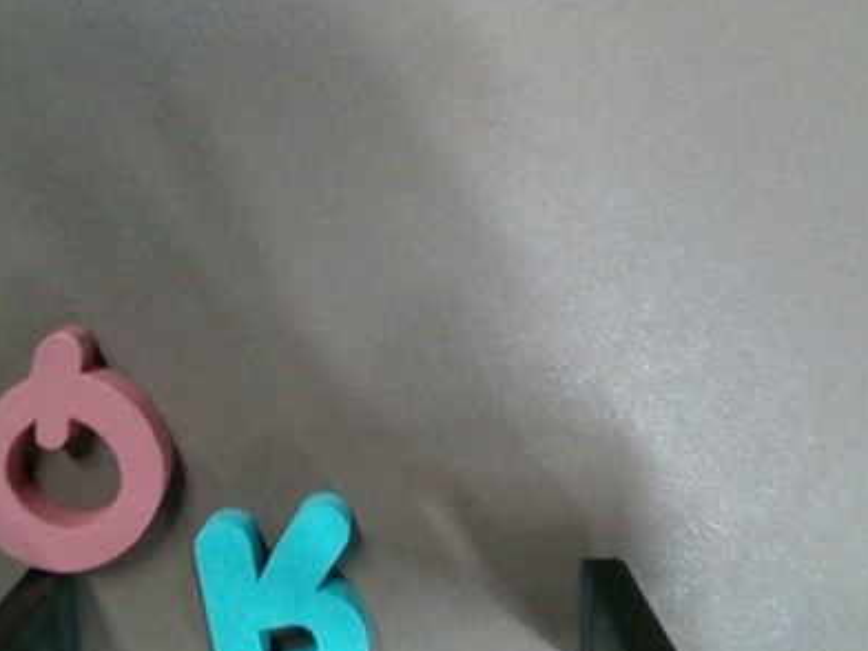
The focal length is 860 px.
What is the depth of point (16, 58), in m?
0.14
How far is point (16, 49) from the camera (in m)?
0.14
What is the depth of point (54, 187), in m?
0.14
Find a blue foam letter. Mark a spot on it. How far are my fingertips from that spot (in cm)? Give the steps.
Where the fingertips would meet: at (331, 574), depth ≈ 16.4 cm
Blue foam letter: at (253, 596), depth ≈ 13.9 cm
Ahead = object depth - fingertip depth = 13.9 - 16.4 = -2.5 cm
Right of the fingertips ≈ -1.1 cm
Down from the fingertips ≈ -0.5 cm
Distance = sqrt(ahead^2 + right^2 + down^2) = sqrt((-2.5)^2 + (-1.1)^2 + (-0.5)^2) = 2.8 cm
